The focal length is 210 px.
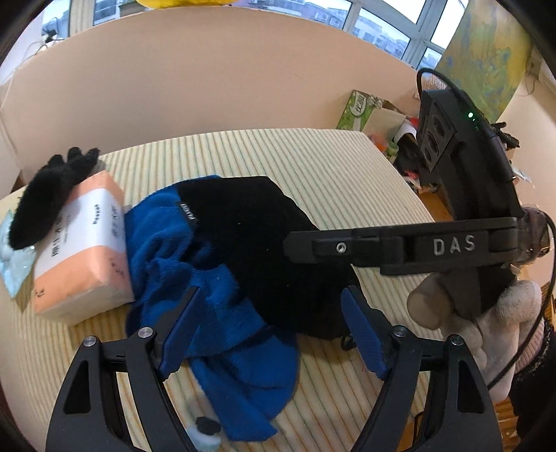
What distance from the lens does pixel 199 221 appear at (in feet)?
0.452

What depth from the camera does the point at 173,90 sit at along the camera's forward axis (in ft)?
1.282

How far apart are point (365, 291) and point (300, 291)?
3.28 inches

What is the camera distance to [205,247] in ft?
0.454

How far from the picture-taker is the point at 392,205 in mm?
252

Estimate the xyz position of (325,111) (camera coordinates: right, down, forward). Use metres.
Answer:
(0.166, -0.395, 0.609)

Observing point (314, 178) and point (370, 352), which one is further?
point (314, 178)

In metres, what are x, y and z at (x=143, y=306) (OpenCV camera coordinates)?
(-0.085, 0.048, 0.114)

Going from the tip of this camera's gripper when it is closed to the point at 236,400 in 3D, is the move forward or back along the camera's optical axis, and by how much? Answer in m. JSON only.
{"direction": "back", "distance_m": 0.032}

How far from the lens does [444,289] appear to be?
0.090 m

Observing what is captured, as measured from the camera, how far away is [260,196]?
0.539ft

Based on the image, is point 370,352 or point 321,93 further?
point 321,93

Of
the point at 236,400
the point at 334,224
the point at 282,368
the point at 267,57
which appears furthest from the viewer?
the point at 267,57

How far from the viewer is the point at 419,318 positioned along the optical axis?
0.317 ft

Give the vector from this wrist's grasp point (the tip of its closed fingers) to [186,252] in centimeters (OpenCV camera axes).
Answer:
(-5.8, -2.2, 0.2)

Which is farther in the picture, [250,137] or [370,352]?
[250,137]

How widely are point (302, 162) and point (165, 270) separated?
0.204 metres

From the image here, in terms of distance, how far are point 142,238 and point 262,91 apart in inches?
20.56

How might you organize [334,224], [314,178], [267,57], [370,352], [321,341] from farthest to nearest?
[267,57], [314,178], [334,224], [321,341], [370,352]

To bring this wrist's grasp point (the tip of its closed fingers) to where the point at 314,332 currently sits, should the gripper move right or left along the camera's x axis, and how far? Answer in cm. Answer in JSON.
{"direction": "right", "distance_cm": 2.6}

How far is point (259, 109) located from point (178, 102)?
22.6 centimetres

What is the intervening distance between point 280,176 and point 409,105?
33.59 inches

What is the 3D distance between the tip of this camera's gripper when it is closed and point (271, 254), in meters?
0.021

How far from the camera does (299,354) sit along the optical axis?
0.136 m

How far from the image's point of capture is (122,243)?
0.123 meters

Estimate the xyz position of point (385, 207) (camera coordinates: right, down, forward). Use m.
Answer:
(0.140, -0.031, 0.245)

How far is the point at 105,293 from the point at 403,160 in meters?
0.849
